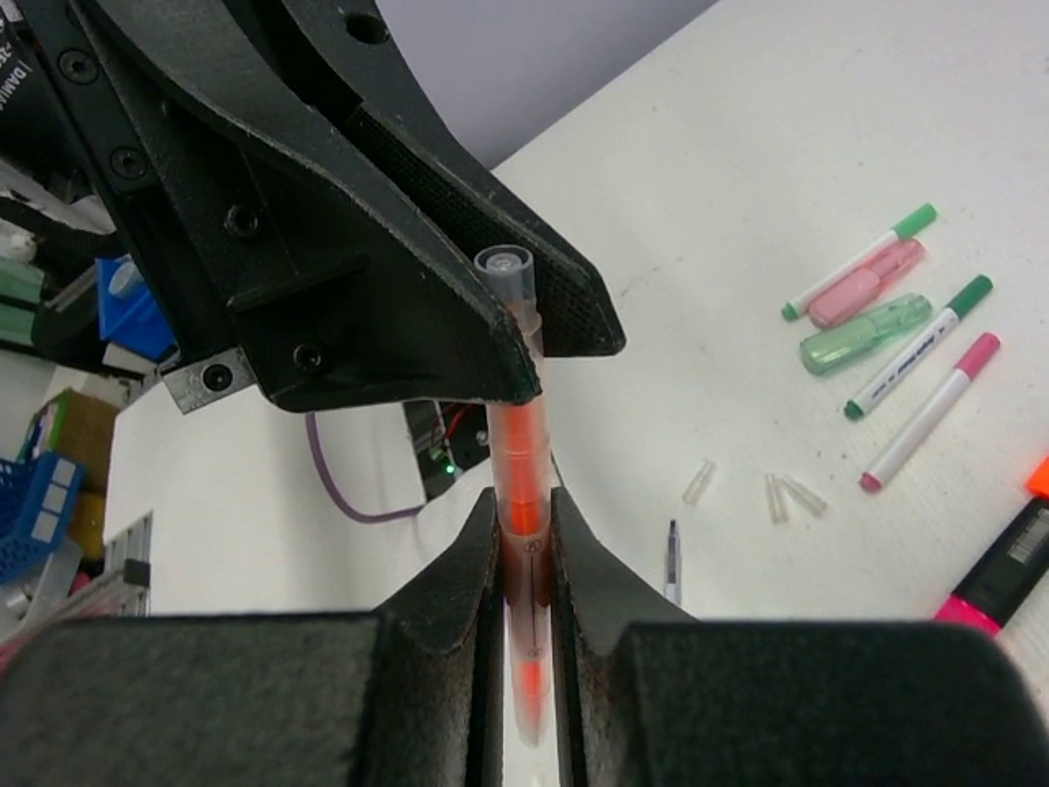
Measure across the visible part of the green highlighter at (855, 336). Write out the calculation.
Physical size ≈ 8.8 cm
Endpoints: (803, 363), (927, 301)
Size in the image = √((927 - 803)² + (363 - 301)²) = 139 px
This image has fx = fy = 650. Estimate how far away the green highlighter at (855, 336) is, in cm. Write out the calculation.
Distance from the camera = focal length × physical size / size in the image = 650 × 8.8 / 139 = 41.2 cm
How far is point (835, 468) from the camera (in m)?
0.42
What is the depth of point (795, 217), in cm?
50.9
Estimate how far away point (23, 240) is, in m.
1.26
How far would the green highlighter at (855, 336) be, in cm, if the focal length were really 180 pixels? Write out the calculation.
Distance from the camera = focal length × physical size / size in the image = 180 × 8.8 / 139 = 11.4 cm
